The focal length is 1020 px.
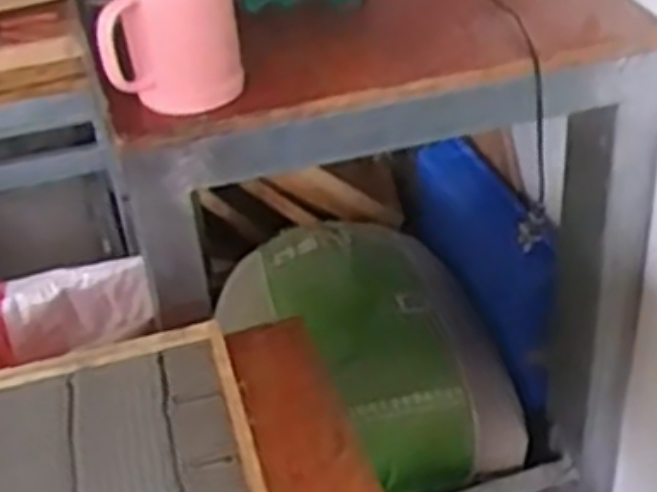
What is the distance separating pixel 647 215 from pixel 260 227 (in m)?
0.767

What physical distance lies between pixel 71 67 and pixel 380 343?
1.833 feet

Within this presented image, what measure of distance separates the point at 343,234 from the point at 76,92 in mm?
396

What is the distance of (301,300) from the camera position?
1329mm

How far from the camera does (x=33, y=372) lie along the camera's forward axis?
802mm

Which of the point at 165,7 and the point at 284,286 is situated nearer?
the point at 165,7

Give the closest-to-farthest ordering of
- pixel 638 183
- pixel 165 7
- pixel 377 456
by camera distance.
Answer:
pixel 165 7 → pixel 638 183 → pixel 377 456

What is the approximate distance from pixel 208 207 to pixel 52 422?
868mm

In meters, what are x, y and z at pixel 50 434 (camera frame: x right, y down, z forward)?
(-0.203, 0.138, 0.766)

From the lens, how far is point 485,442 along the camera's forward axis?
1.239 meters

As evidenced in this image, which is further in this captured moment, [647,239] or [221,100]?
[647,239]

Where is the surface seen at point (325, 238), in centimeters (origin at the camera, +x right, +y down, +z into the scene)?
(-0.3, -1.0, 139.0)

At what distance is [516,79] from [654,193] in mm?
217

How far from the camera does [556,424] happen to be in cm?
123.8

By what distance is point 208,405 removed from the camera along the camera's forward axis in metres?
0.760

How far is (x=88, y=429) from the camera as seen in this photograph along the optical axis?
0.766m

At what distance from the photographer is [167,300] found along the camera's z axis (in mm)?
960

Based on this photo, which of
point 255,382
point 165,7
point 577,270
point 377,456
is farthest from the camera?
point 377,456

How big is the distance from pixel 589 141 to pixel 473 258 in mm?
513

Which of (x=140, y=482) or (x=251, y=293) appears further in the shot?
(x=251, y=293)

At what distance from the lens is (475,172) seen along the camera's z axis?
143.1cm

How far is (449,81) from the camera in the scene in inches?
34.15

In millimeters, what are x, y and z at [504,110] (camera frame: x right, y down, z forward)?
(156, -119, 890)
